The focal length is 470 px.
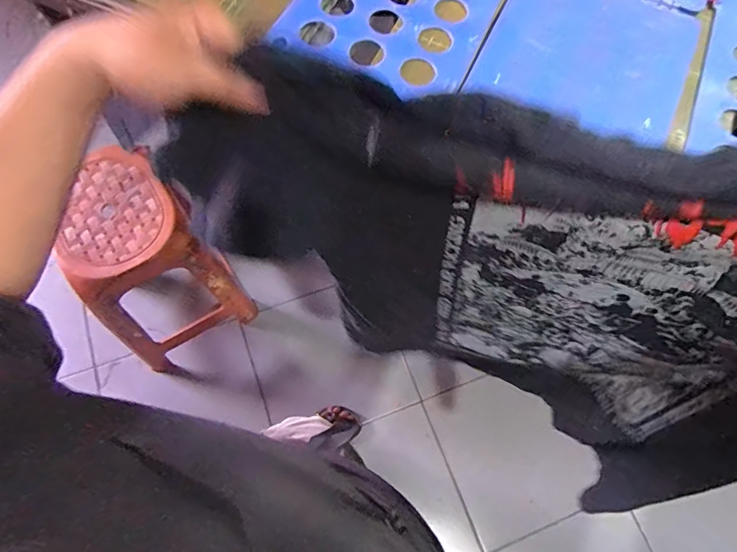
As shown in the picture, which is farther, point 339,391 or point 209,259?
point 339,391

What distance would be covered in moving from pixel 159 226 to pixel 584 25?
795 mm

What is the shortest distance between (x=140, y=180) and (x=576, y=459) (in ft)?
3.994

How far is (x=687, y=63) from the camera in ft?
1.785

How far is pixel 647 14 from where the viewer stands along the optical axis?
0.572 m

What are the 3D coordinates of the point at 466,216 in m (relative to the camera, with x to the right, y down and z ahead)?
(0.075, -0.045, 0.364)

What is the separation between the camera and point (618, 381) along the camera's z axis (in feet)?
1.751

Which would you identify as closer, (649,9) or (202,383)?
(649,9)

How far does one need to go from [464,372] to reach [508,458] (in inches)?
9.89

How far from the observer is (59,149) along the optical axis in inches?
11.20

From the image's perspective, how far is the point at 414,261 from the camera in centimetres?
55.4

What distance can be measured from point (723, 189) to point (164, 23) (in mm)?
301

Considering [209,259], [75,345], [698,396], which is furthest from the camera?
[75,345]

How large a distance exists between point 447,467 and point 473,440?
0.101m

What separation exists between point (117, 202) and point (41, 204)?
0.722 meters

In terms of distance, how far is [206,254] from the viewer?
1.030m

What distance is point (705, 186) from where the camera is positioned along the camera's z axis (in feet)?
0.808

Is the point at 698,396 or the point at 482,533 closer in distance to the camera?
the point at 698,396

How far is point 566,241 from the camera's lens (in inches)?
13.49

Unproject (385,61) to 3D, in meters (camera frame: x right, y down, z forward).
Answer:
(0.019, -0.238, 0.526)

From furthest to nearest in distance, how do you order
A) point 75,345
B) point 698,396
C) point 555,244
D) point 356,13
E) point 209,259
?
point 75,345, point 209,259, point 356,13, point 698,396, point 555,244

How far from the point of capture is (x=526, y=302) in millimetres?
442

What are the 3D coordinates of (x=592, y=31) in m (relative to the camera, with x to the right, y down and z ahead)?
(0.265, -0.288, 0.560)
